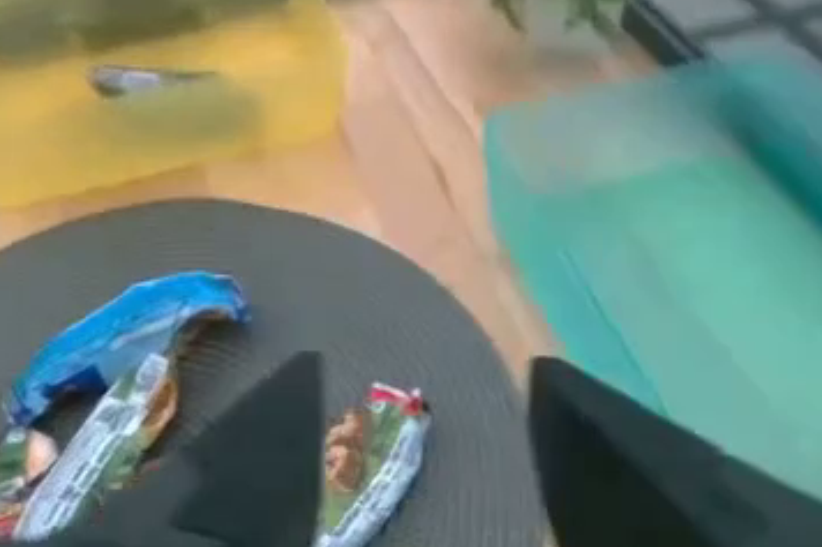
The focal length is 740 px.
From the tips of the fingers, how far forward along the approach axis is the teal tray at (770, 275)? 28.3 centimeters
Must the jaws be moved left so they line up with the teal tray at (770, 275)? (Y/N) N
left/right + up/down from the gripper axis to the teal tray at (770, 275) 21.3 centimeters to the right / 8.8 centimeters down
